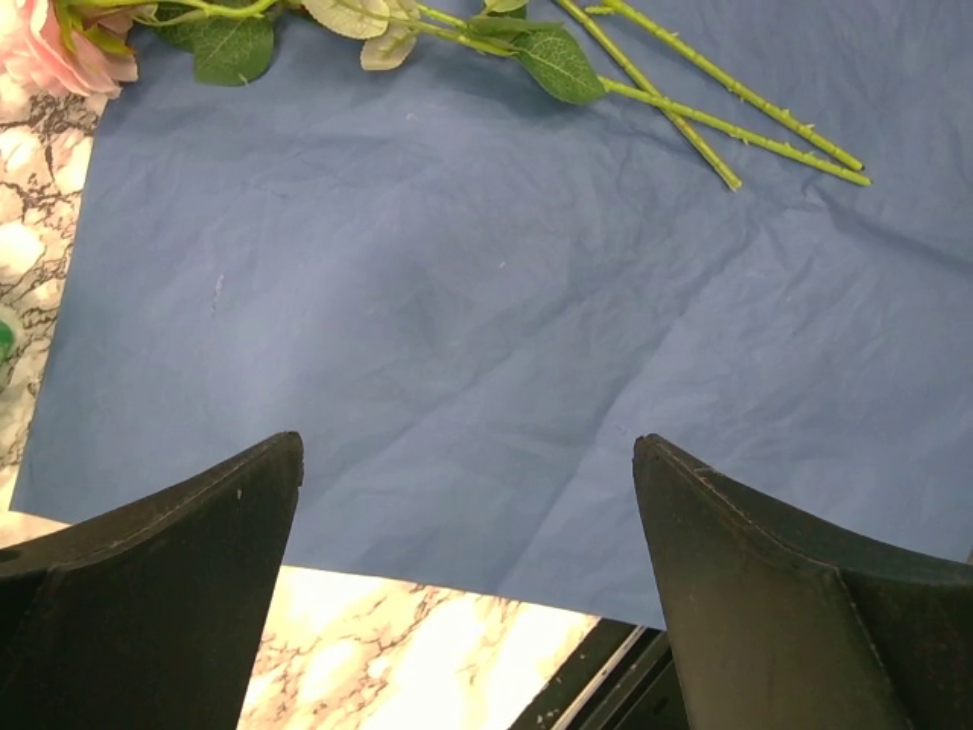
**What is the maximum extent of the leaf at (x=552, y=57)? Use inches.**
About 1.6in

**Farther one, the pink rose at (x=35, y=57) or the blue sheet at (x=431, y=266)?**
The blue sheet

